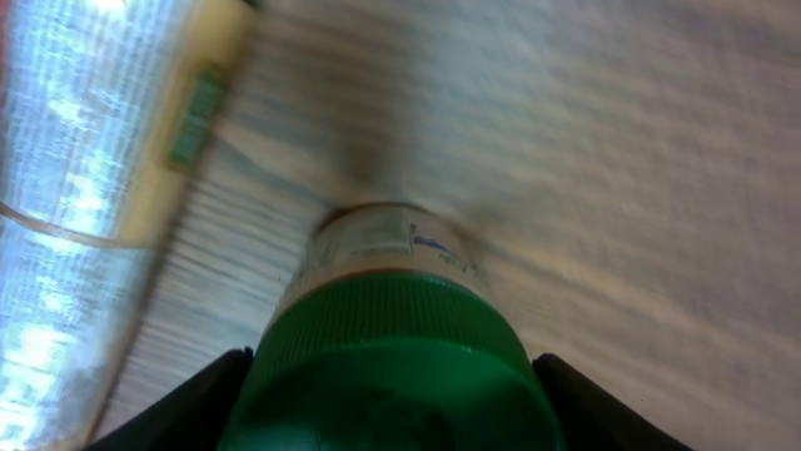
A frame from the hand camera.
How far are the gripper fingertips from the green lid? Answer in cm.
My estimate: 3 centimetres.
